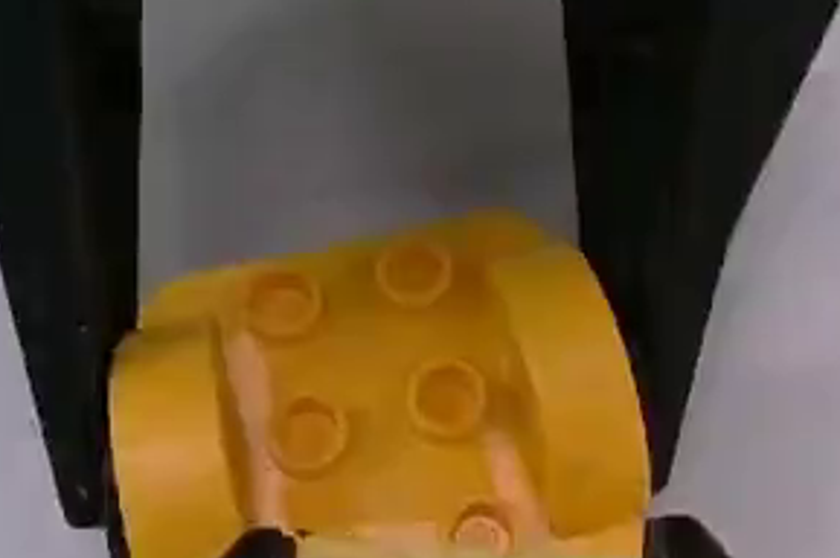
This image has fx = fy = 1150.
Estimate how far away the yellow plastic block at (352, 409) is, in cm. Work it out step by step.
Real span ≈ 5.4 cm
Edge pixels: (114, 451), (626, 362)
Apparent span = √((626 − 114)² + (451 − 362)²) = 520 px
Distance from the camera = focal length × real span ÷ apparent span = 1150 × 5.4 ÷ 520 = 11.9 cm
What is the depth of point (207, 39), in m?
0.19
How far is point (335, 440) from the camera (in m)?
0.12
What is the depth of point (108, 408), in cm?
11.9
